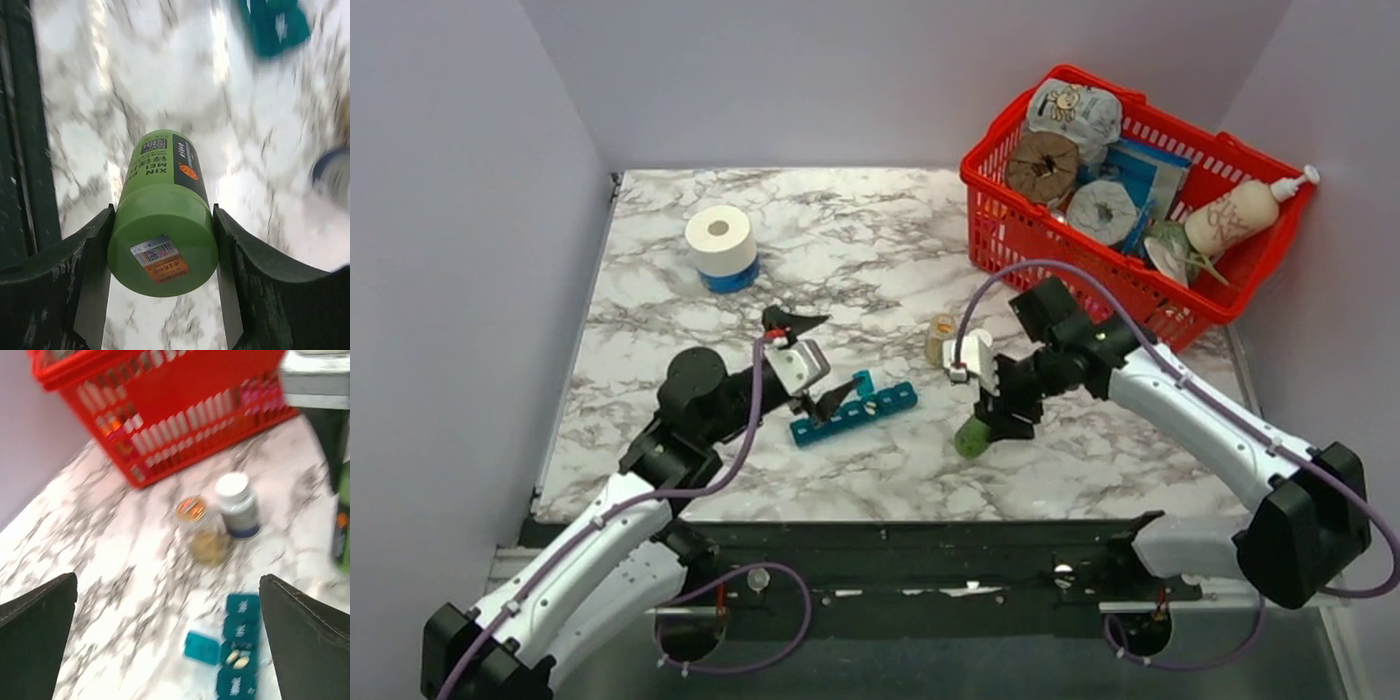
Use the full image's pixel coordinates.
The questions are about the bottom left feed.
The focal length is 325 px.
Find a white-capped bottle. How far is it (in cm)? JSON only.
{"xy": [235, 504], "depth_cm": 39.2}
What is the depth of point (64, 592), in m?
0.134
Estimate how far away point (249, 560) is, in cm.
42.2
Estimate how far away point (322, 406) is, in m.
0.184
